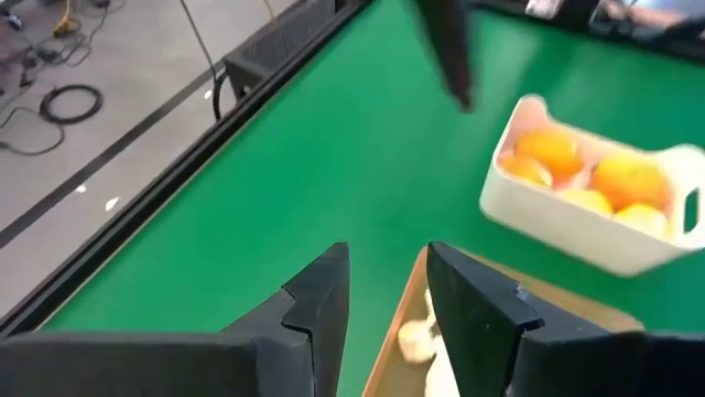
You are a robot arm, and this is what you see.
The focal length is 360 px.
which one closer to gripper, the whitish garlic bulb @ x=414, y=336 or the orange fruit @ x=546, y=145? The whitish garlic bulb
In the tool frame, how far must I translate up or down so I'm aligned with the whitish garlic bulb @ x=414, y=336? Down: 16.1 cm
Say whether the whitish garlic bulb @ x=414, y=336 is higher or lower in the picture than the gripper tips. Lower
